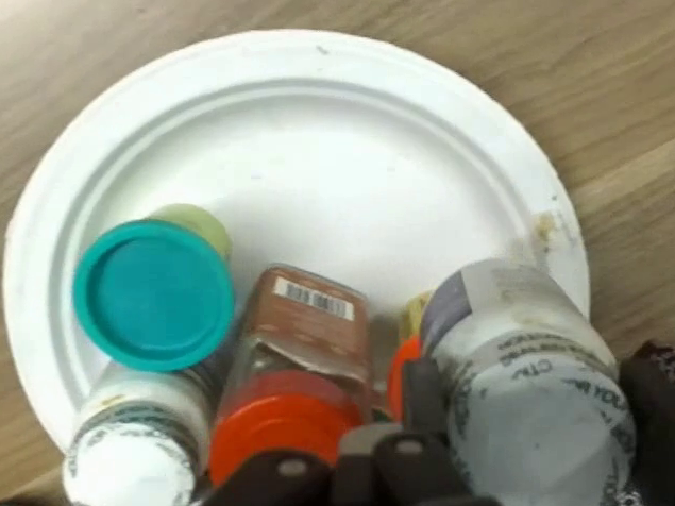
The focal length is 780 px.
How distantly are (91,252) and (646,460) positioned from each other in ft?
0.58

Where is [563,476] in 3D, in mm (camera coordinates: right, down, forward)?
(46, 45, 152)

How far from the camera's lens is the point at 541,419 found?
0.494 ft

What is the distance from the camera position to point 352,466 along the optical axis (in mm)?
127

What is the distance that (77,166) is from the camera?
0.916 feet

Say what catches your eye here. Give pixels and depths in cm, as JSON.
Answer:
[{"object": "white pill bottle", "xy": [541, 388], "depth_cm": 14.9}, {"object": "red-lidded jar", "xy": [297, 373], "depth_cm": 22.3}, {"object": "capped white bottle", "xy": [141, 457], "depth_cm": 23.9}, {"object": "teal-lidded tub", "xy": [153, 294], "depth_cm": 25.9}, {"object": "white plate", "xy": [334, 175], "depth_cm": 29.7}]

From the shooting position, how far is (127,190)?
0.967ft

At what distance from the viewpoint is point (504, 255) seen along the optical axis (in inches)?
11.91

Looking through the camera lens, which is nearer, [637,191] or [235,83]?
[235,83]

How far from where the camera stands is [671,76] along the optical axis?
288mm

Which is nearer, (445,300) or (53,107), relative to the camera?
(445,300)

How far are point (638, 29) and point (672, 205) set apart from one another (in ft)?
0.23

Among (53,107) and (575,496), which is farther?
(53,107)

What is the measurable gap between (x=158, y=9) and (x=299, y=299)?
0.11 metres

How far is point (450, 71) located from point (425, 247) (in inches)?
2.79

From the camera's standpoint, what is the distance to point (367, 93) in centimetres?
27.2

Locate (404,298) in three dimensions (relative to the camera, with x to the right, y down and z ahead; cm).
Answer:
(2.7, 1.8, 31.3)

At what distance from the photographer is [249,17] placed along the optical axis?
11.18 inches
